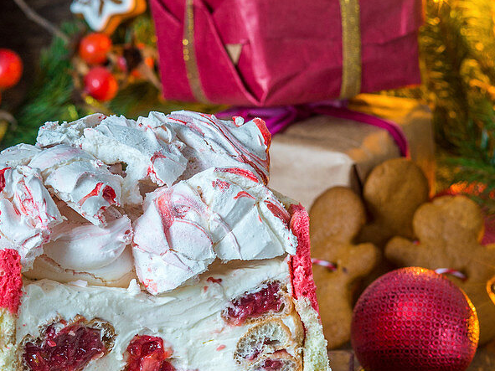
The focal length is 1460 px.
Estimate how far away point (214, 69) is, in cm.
88.9
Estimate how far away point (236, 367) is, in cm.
67.9
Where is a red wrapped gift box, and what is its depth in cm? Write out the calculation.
Location: (286, 33)
Edge pixels: (157, 41), (420, 24)
Size in pixels = √((420 - 157)² + (41 - 24)²) = 264 px
Actual size ≈ 15.8 cm
Depth = focal length · actual size / size in pixels = 1460 · 15.8 / 264 = 87.4 cm
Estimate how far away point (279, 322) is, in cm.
67.7
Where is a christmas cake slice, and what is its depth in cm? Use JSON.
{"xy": [135, 307], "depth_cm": 66.4}
